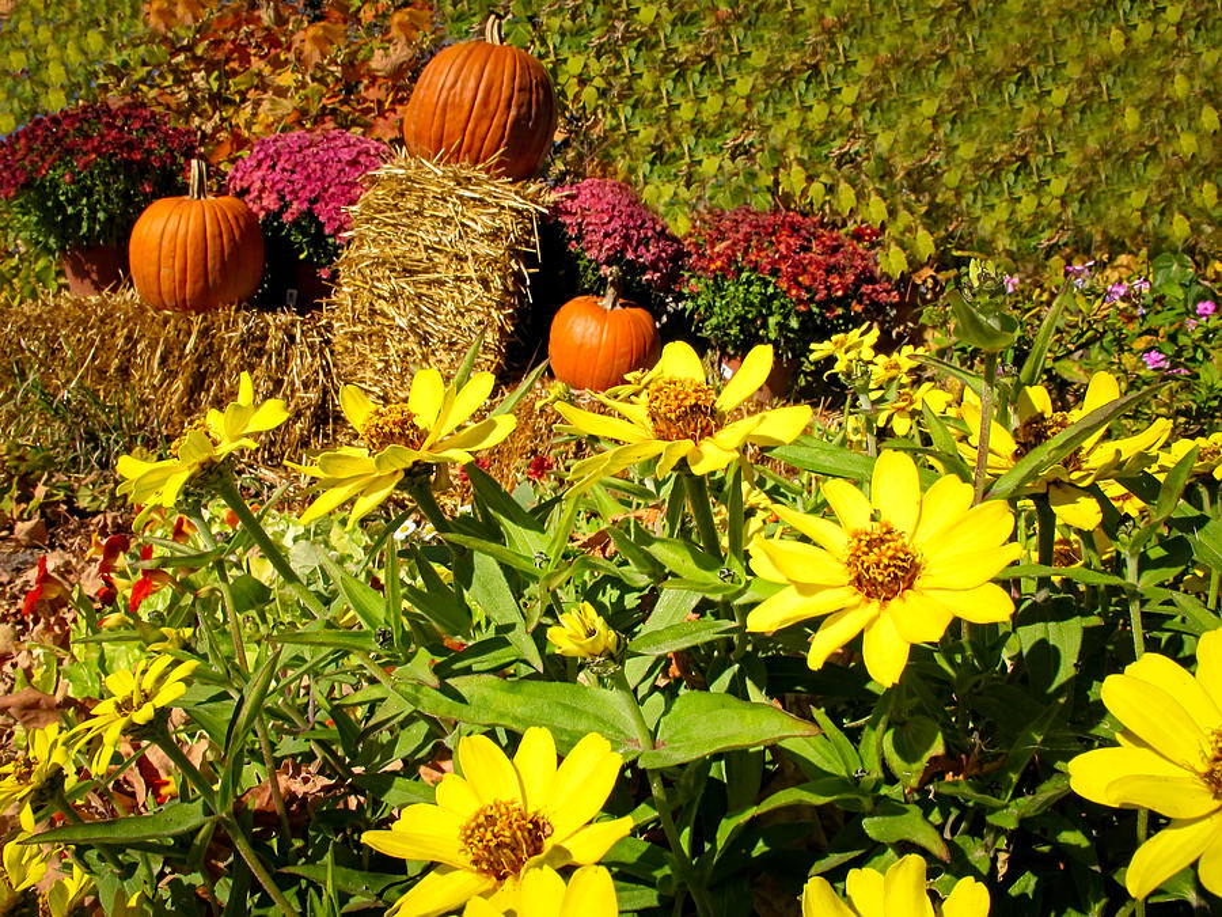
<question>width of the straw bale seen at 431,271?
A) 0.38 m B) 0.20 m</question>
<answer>A)</answer>
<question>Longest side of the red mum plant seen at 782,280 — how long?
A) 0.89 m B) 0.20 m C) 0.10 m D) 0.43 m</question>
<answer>D)</answer>
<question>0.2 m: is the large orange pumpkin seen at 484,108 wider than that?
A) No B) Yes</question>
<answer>B)</answer>
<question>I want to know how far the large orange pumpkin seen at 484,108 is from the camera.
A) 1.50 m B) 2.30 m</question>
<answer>B)</answer>
